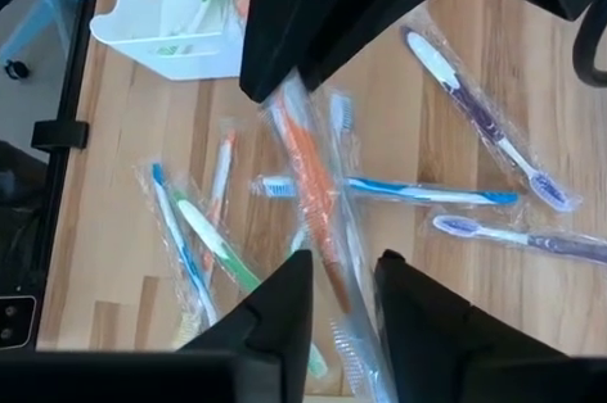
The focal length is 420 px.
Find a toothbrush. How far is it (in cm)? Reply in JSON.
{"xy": [543, 184], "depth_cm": 29.6}
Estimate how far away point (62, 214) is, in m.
0.384
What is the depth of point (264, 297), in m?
0.077
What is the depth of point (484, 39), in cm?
32.4
